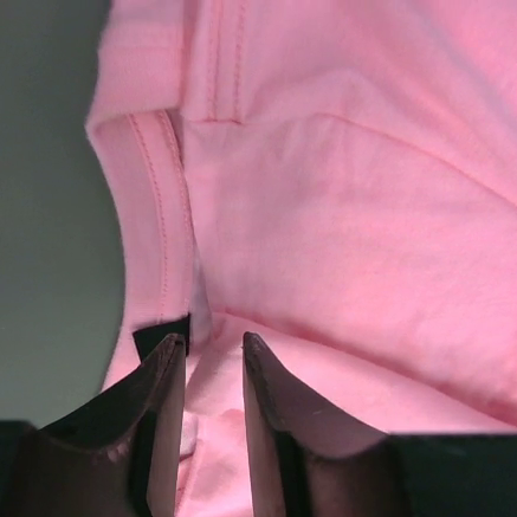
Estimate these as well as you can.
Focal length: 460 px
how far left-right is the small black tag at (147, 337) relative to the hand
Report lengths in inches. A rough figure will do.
left 1
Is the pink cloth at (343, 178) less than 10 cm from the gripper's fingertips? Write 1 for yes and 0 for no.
1
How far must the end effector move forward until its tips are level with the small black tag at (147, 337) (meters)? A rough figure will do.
0.01
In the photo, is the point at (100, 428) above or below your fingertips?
below
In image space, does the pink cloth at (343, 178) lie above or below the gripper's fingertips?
above
